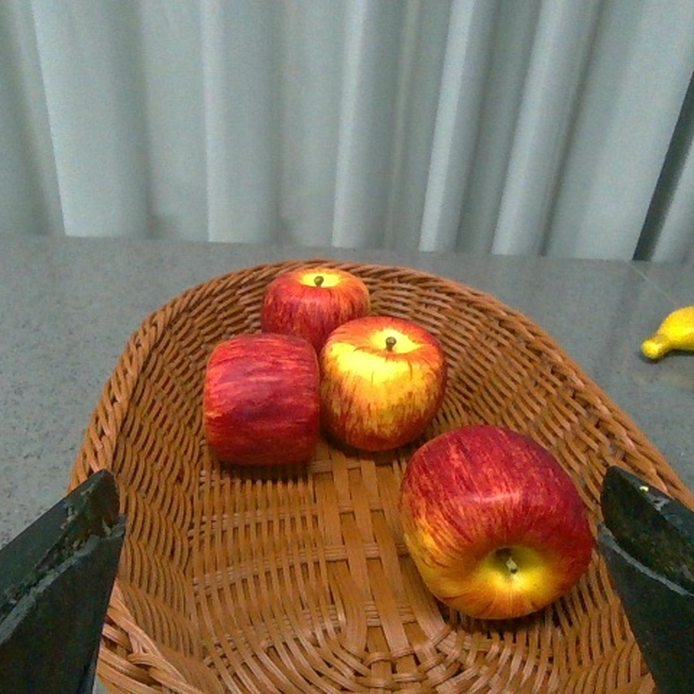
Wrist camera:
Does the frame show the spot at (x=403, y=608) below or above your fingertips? Below
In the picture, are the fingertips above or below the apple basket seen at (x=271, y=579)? Above
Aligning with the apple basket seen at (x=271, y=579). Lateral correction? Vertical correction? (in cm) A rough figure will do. Left by 2 centimeters; down by 14 centimeters
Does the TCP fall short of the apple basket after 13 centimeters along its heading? No
